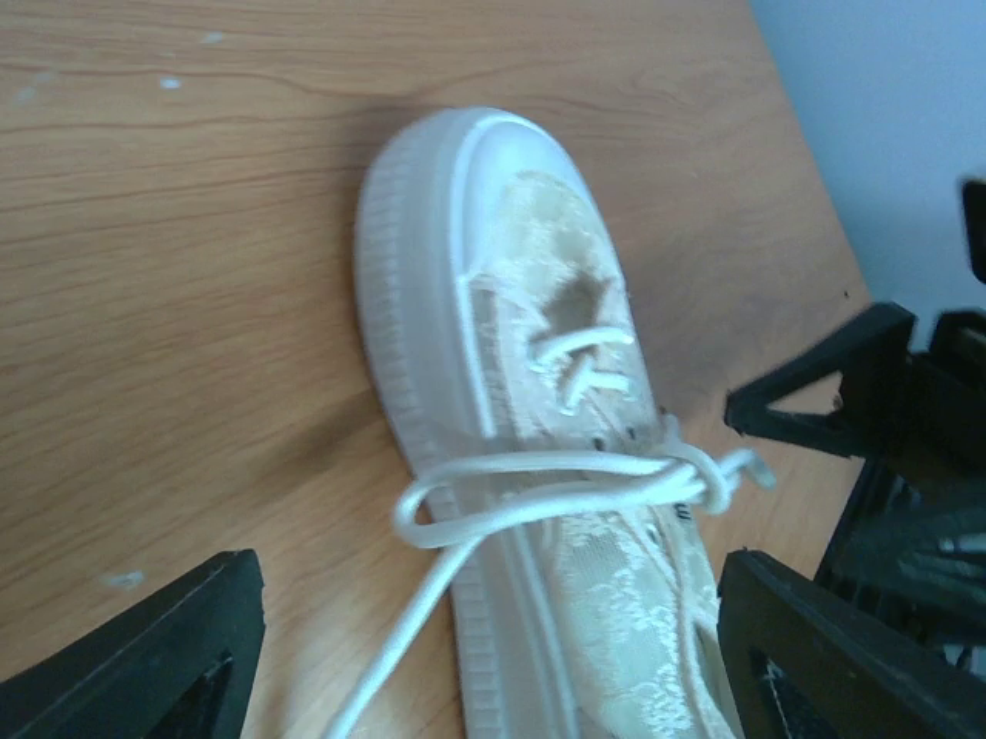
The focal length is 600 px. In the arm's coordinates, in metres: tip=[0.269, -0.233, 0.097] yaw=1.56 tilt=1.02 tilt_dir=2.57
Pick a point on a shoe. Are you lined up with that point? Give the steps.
Shoe: pixel (560, 485)
Going straight down, the gripper lands at: (275, 594)
Offset right in the picture ≈ 0.050 m
Offset up in the picture ≈ 0.028 m
Picture right, in the arm's axes = (cos(yaw), sin(yaw)) = (cos(1.56), sin(1.56)) = (0.011, 1.000)
Picture up, in the arm's axes = (-sin(yaw), cos(yaw)) = (-1.000, 0.011)
Move = offset right × picture right + offset up × picture up = 0.050 × (0.011, 1.000) + 0.028 × (-1.000, 0.011) = (-0.027, 0.050) m
Goal = tip + move = (0.269, -0.233) + (-0.027, 0.050) = (0.242, -0.183) m
Length of the move = √((-0.027)² + 0.050²) = 0.057 m
Lined up (within 0.02 m)? 0.057 ≥ 0.02, so no
